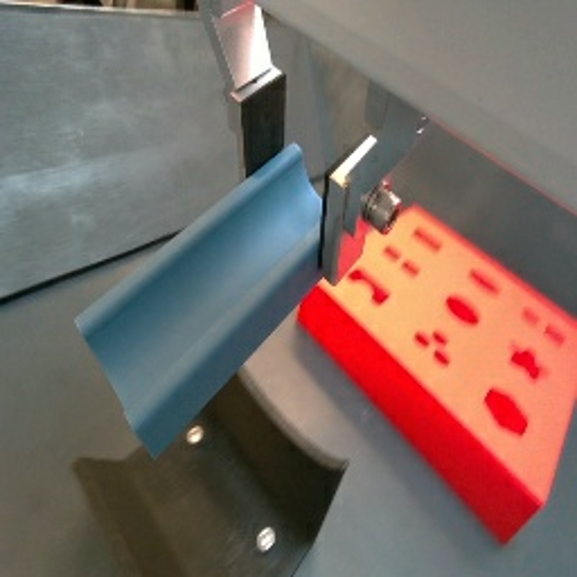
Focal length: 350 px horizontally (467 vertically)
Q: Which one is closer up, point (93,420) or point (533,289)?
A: point (93,420)
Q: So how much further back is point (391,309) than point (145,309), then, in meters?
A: 0.228
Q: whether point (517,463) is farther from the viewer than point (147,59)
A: no
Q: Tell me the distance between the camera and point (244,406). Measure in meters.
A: 0.248
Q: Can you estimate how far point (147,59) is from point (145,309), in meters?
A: 0.400
